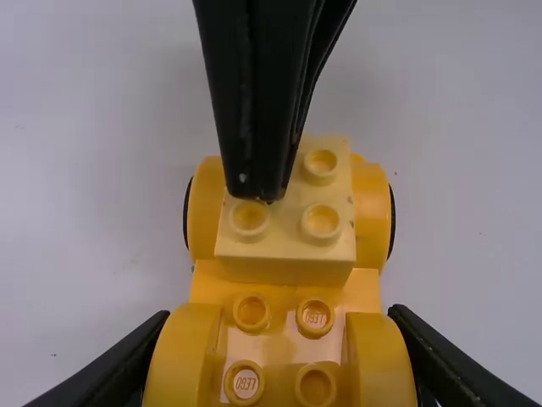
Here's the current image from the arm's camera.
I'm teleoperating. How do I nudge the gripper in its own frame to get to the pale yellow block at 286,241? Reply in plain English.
0.1 cm right, 3.2 cm up and 0.5 cm back in the hand's frame.
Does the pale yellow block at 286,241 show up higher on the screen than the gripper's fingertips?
Yes.
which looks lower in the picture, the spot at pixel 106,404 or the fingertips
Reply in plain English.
In the picture, the spot at pixel 106,404 appears lower than the fingertips.
